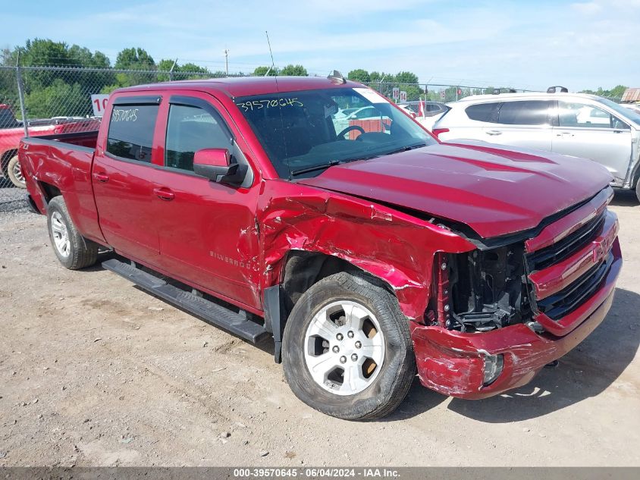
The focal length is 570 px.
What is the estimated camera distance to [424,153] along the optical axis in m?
3.99

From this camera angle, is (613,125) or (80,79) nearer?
(613,125)

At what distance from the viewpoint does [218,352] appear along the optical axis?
442 centimetres

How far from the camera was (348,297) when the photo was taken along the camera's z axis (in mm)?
3297

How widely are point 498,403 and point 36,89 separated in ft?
76.8

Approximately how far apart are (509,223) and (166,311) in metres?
3.56

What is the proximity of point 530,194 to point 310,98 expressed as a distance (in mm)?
1928

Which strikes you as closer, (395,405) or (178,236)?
(395,405)

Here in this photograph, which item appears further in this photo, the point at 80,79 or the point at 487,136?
the point at 80,79

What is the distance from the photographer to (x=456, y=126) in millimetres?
10608

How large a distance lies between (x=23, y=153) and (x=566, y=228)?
20.2 ft

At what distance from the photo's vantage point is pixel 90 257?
21.2ft

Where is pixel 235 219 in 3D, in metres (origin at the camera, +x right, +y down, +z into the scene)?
(-0.56, -0.14, 3.80)

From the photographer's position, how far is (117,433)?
344 cm

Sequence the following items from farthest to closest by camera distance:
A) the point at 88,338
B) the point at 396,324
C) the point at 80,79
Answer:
the point at 80,79
the point at 88,338
the point at 396,324

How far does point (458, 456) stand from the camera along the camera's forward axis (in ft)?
10.1

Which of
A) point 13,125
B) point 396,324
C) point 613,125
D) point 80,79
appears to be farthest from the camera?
point 80,79

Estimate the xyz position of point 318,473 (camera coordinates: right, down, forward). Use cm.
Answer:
(-1, 123, 301)

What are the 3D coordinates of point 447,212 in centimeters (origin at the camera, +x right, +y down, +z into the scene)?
(63, -14, 284)

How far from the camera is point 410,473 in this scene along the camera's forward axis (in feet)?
9.73

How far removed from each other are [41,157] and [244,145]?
366 cm

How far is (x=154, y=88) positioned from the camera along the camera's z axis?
15.9 feet

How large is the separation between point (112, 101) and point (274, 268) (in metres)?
2.87
